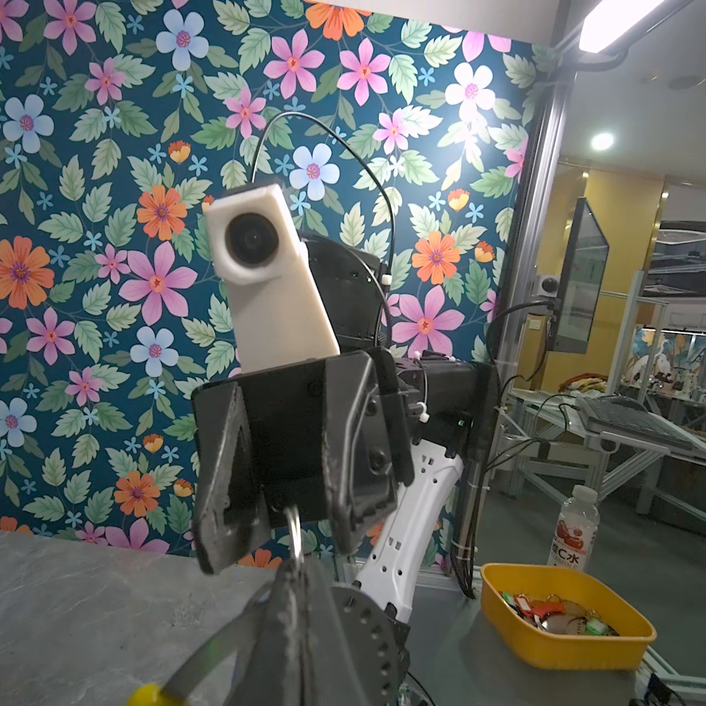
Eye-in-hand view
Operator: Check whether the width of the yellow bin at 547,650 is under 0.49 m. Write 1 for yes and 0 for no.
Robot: 1
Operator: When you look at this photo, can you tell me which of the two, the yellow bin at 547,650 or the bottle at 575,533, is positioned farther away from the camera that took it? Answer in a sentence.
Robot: Between the yellow bin at 547,650 and the bottle at 575,533, the more distant from the lens is the bottle.
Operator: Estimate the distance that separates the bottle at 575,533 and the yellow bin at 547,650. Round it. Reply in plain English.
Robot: Straight-line distance, the bottle at 575,533 to the yellow bin at 547,650: 28 cm.
